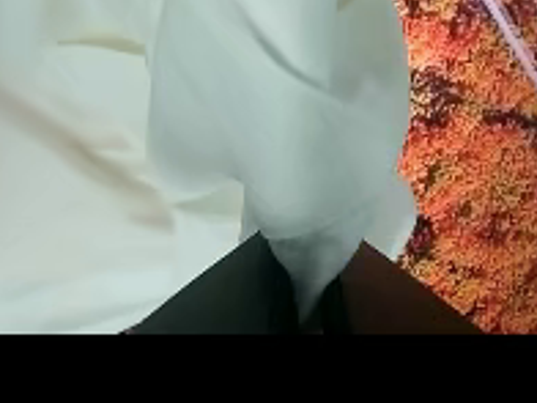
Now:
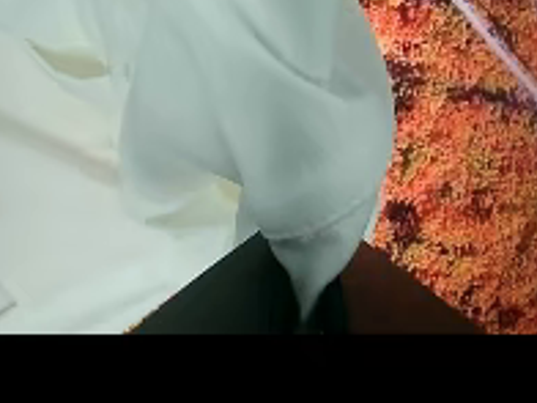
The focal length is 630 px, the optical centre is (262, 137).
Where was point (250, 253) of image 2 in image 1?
on the gripper
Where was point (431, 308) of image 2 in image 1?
on the gripper
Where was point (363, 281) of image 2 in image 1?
on the gripper
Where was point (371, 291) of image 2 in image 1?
on the gripper
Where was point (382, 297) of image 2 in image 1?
on the gripper
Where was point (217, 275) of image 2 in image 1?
on the gripper
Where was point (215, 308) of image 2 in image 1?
on the gripper
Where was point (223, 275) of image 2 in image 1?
on the gripper
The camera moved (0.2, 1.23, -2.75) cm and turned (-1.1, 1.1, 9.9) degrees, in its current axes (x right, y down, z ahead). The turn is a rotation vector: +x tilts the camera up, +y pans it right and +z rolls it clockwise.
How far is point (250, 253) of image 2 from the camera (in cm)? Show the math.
Same point in image 1: it moves with the camera, so can't triangulate
Depth by eye ≈ 13.8 cm
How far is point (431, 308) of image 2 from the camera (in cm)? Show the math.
Same point in image 1: it moves with the camera, so can't triangulate
Depth by eye ≈ 11.2 cm
